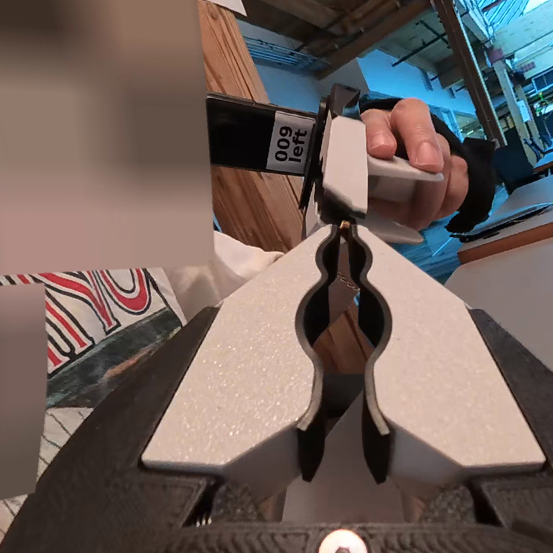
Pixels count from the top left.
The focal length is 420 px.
**From the camera, how far is the point at (448, 15)?**
4454 millimetres

**Which has more distance from the camera: the point at (495, 285) or the point at (327, 1)?**
The point at (327, 1)

**What's farther from the viewpoint: the point at (401, 271) or the point at (312, 387)?**
The point at (401, 271)

**What's the as-the-crow-flies distance from the point at (312, 387) to the point at (448, 15)?**
5660 millimetres

**From the camera's point of view, is the point at (336, 172) more than 100 millimetres away? (yes/no)**
Yes

**Tell me the distance from the viewpoint to the point at (133, 419).**
75 millimetres

